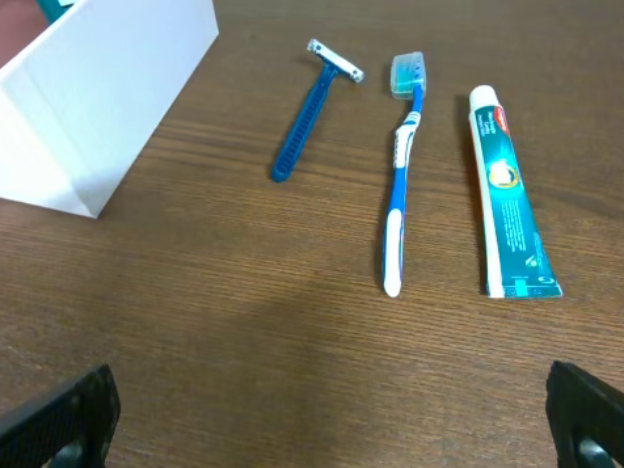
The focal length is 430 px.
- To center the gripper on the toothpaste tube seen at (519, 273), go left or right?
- right
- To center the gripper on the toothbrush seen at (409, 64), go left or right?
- right
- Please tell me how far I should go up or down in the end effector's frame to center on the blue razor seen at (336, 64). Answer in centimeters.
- In the tool frame, the vertical correction needed to align with the blue razor seen at (336, 64) is 5.5 cm up.
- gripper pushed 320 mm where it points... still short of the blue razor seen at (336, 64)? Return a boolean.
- False
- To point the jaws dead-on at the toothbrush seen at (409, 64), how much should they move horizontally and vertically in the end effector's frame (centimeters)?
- It's 6.0 cm right and 5.5 cm up in the gripper's frame.
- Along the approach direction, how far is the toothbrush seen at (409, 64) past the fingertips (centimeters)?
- Still 25.1 cm.
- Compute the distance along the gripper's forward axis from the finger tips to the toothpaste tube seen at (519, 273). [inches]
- About 4.4 in.
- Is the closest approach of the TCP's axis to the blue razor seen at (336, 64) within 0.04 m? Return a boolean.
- False
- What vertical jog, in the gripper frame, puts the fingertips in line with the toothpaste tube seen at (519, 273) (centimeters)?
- Shift 3.4 cm down.
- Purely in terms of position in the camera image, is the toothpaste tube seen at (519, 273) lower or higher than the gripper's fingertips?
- The toothpaste tube seen at (519, 273) is higher in the camera image.
